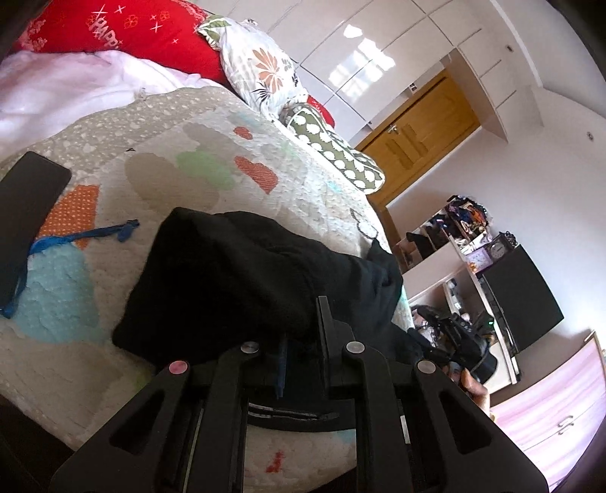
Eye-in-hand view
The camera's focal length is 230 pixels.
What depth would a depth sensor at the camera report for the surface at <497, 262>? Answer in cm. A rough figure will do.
139
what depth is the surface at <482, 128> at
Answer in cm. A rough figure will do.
225
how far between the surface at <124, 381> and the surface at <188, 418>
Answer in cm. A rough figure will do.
10
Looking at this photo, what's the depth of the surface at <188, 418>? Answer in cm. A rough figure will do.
5
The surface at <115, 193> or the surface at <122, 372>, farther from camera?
surface at <115, 193>
